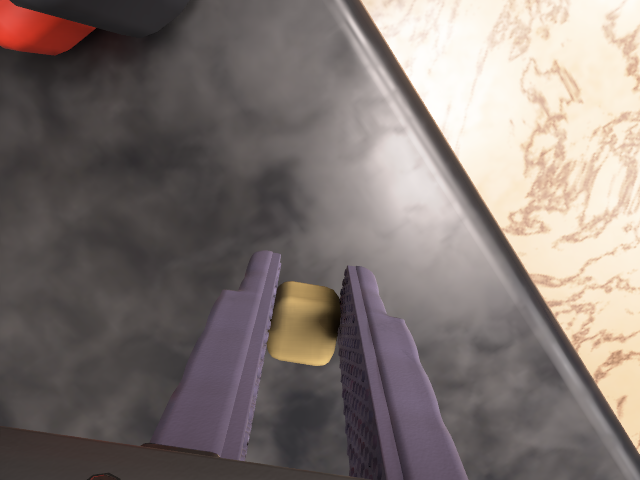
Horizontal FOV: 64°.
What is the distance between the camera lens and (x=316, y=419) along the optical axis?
0.344 metres

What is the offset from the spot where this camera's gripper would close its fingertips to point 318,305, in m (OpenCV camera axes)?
(0.004, 0.005, -0.019)

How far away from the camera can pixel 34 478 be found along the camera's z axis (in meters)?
0.065

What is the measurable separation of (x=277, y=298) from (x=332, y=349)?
1.10 inches

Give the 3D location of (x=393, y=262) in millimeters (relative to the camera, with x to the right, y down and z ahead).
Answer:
(44, 14, 313)

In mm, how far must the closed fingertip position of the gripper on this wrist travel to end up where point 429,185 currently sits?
125

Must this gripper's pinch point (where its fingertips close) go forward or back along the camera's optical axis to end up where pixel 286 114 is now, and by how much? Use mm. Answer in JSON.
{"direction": "forward", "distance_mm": 80}

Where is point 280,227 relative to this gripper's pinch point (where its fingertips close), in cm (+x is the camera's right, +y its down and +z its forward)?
(-1.9, -2.6, 9.9)

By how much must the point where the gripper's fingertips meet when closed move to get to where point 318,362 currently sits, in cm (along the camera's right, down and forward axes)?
(0.4, 2.7, -1.5)

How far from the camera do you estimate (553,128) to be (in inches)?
47.42

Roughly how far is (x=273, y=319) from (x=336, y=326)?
0.076 ft

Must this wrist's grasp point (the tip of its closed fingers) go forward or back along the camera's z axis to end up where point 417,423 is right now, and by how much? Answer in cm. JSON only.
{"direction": "back", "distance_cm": 9.8}

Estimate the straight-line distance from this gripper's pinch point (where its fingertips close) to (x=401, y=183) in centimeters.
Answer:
11.7

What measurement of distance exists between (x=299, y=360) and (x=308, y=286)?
2.9cm

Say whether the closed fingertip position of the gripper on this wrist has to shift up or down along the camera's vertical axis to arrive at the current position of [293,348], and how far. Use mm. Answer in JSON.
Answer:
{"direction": "down", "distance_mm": 21}

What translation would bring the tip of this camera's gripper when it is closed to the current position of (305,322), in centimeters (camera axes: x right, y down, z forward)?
(-0.1, 1.1, -2.1)

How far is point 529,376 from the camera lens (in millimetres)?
335

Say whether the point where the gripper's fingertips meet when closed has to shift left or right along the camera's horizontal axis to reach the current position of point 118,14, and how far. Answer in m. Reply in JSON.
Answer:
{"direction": "left", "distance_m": 0.075}

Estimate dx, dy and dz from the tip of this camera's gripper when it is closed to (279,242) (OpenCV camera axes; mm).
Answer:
(-20, -17, 101)

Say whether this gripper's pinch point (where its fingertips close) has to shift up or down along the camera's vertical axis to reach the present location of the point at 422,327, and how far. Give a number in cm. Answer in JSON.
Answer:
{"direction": "down", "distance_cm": 3.6}
